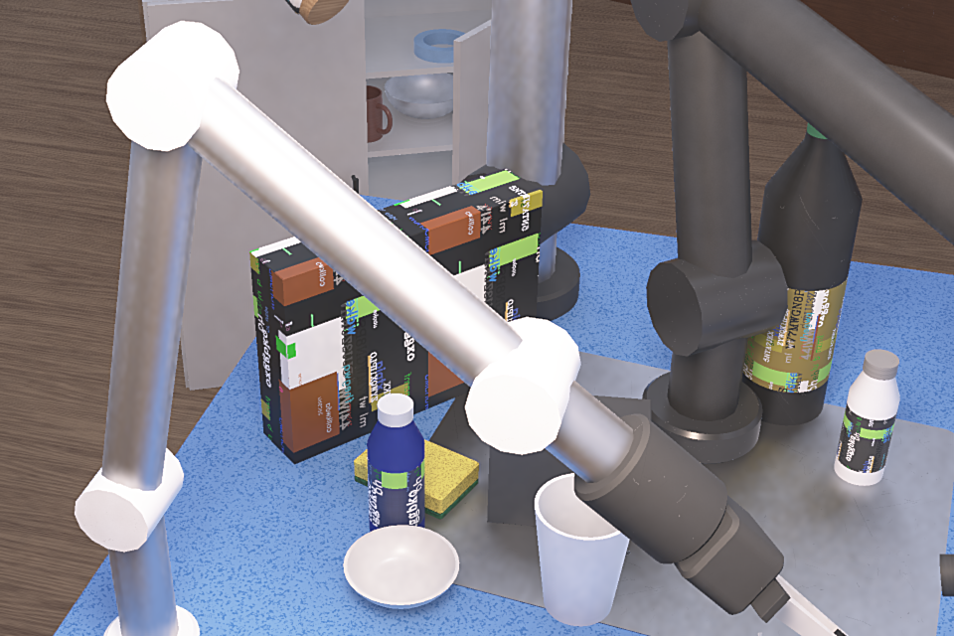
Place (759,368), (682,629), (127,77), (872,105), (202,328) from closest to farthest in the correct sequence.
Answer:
(127,77), (872,105), (682,629), (759,368), (202,328)

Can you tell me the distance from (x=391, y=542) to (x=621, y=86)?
318.2cm

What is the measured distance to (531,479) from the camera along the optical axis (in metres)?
1.233

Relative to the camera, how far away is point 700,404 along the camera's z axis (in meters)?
1.330

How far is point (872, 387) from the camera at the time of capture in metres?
1.268

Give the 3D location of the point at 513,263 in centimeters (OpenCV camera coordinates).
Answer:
(3.5, -5.3, 138.2)

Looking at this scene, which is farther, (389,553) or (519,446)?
(389,553)

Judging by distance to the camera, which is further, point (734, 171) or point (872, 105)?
point (734, 171)

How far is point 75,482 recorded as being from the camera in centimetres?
266.3

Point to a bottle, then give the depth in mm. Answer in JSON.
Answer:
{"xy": [396, 466], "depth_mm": 1190}

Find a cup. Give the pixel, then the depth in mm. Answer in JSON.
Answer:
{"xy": [573, 559], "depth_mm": 1110}

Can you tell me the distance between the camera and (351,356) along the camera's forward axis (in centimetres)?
130.7

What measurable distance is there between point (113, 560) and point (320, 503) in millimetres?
276

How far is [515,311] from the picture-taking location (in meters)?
1.416

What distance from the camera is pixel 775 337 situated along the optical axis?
1.344 meters

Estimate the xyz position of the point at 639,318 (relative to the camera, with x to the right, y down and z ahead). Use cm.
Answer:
(17.7, 0.1, 155.1)

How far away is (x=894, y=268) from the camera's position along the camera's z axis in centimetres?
165.1

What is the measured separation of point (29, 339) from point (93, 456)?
17.97 inches

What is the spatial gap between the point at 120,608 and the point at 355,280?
39.2cm
